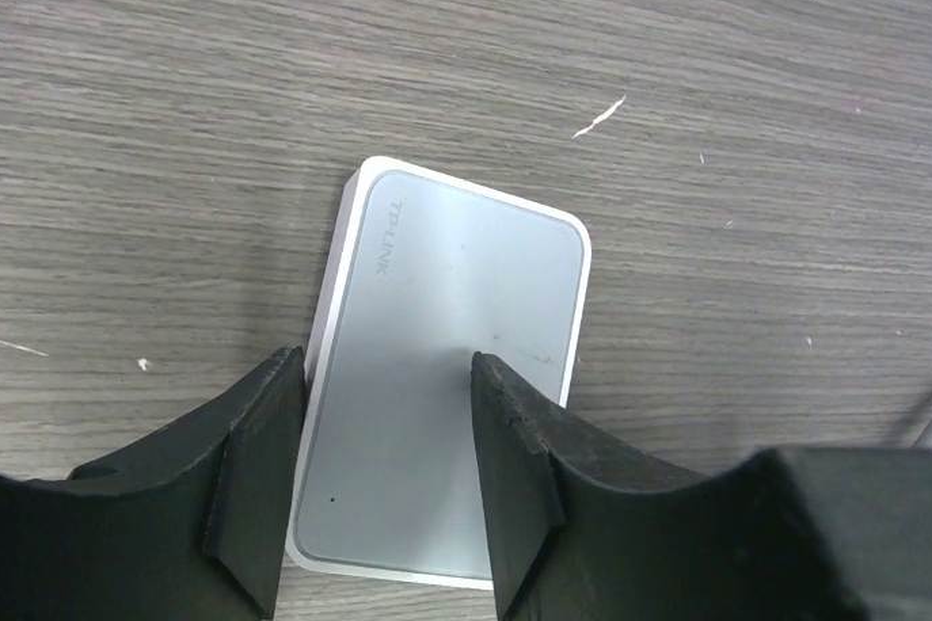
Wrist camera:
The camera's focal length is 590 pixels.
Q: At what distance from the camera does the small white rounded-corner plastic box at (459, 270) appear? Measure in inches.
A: 6.0
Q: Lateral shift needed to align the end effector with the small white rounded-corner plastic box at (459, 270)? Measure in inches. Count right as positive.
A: 0.7
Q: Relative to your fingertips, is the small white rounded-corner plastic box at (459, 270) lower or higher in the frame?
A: higher
